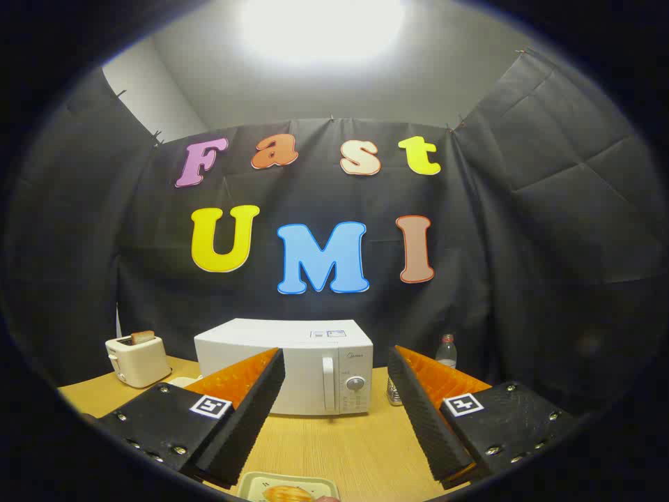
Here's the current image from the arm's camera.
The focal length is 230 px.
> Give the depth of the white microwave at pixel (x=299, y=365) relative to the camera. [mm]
About 405 mm.
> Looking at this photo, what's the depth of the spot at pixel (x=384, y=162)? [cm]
About 94.3 cm.
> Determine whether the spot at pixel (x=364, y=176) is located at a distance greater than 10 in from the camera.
Yes.
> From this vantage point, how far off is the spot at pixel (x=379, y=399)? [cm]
About 48.7 cm.
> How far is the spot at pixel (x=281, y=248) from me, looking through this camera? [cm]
About 85.8 cm.
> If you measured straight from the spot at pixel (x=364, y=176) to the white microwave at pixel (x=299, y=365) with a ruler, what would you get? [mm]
About 839 mm.
